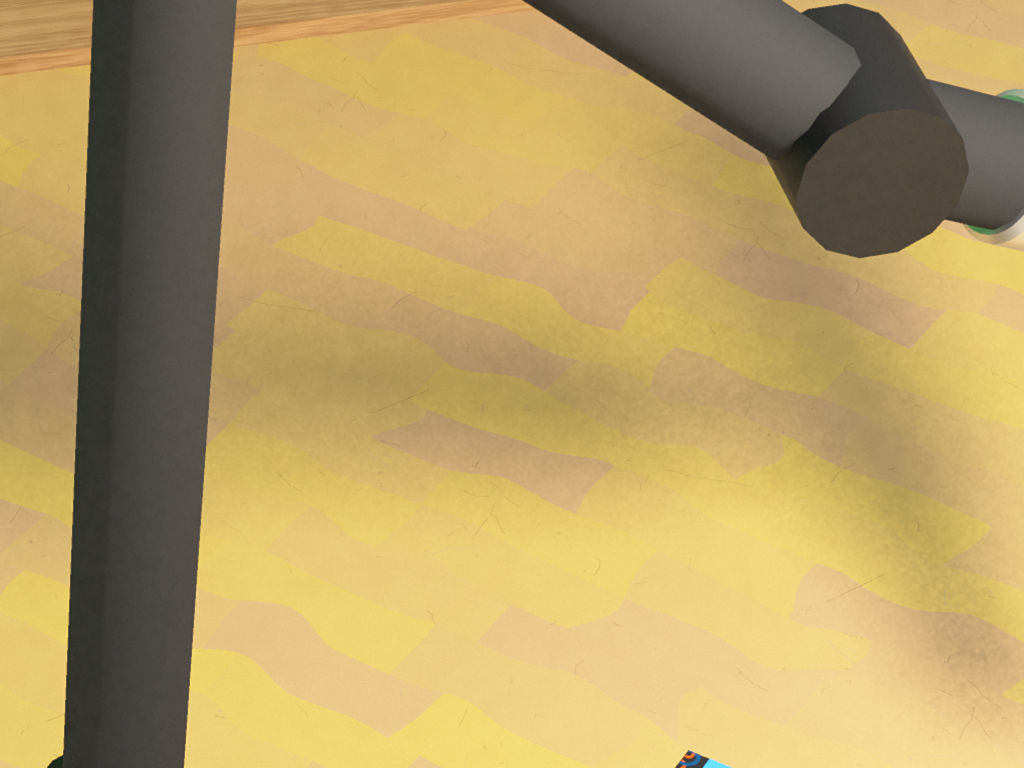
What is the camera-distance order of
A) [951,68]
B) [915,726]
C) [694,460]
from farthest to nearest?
[951,68], [694,460], [915,726]

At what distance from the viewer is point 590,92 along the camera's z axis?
2.105 m

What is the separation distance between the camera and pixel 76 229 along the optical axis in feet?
6.561

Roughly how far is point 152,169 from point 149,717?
10.30 inches

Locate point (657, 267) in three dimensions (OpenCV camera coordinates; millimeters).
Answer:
(82, -66, 1969)

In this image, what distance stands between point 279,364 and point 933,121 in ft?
2.374

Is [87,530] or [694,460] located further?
[694,460]

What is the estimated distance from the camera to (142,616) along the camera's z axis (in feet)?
4.404

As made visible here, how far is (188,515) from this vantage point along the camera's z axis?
4.344ft

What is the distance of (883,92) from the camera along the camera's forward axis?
1240 millimetres

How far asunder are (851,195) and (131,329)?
0.863ft

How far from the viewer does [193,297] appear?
125.8 cm

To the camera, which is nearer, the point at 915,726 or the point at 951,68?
the point at 915,726

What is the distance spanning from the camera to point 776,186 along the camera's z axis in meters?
2.030

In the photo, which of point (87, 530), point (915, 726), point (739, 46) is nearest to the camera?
point (739, 46)

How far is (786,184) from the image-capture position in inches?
49.56

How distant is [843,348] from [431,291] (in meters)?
0.232

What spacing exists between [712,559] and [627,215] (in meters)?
0.298

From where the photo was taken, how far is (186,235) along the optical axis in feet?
4.059

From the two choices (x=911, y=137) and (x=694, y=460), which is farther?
(x=694, y=460)

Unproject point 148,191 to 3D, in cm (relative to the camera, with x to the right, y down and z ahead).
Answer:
(-12.7, -6.7, 122.2)

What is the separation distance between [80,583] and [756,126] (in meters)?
0.320

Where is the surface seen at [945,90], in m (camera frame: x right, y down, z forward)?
(0.159, -0.108, 1.282)
